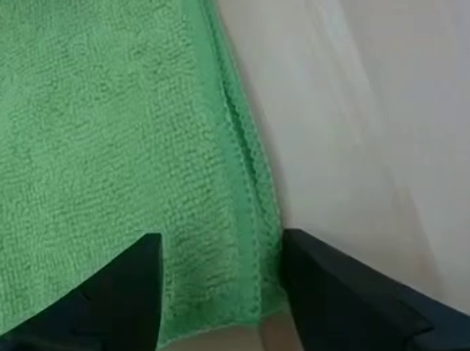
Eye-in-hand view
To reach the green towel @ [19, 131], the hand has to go left.
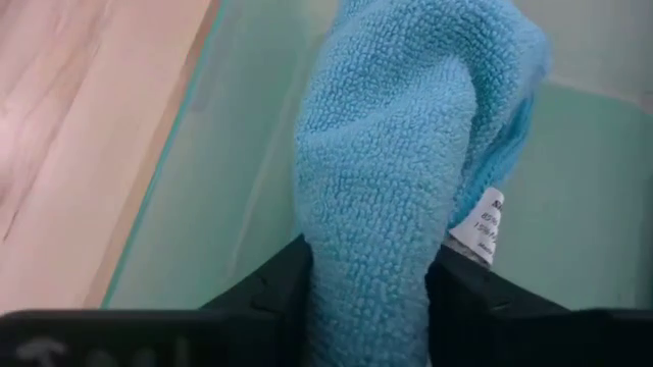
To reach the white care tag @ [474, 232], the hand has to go right.
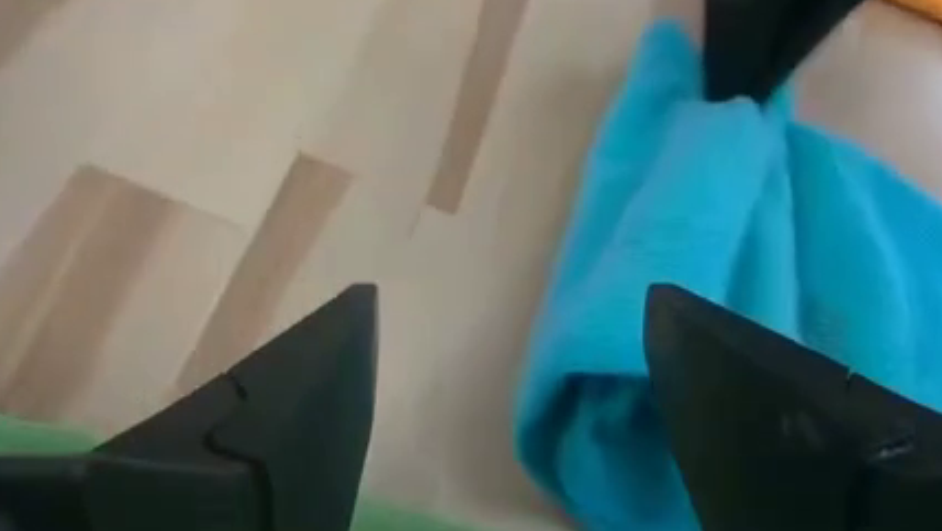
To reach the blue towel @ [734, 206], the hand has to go right.
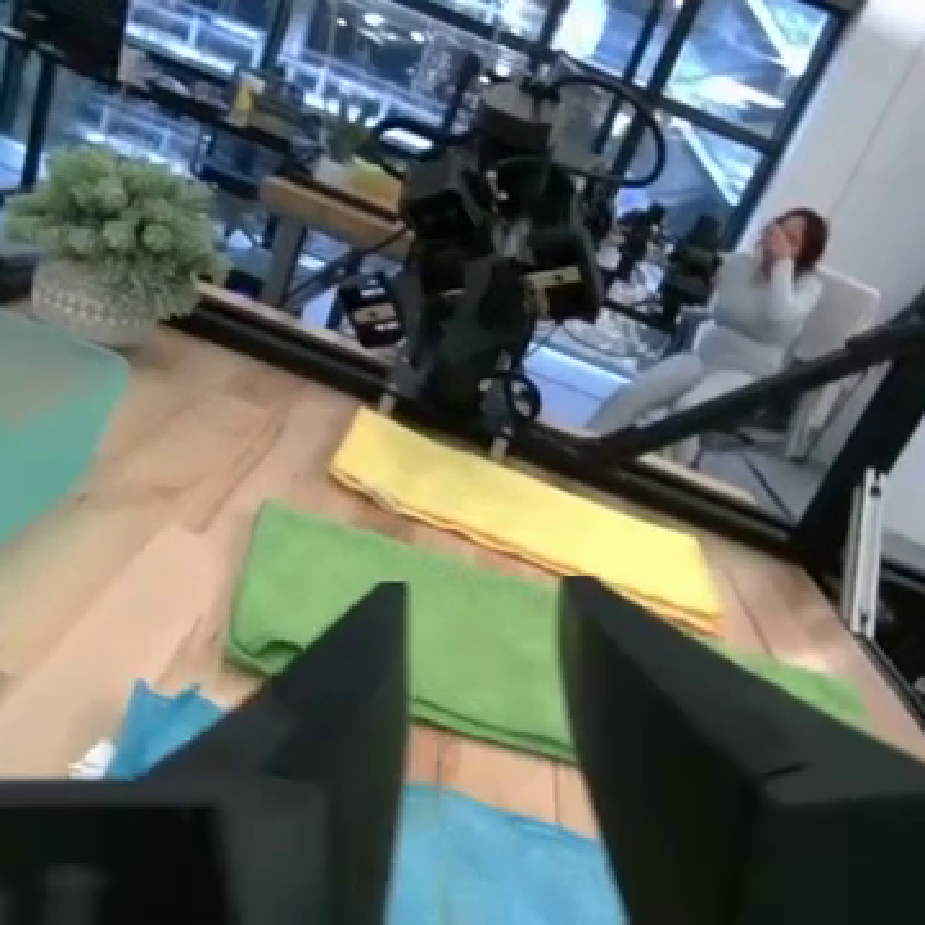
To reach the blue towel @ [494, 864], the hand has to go right.
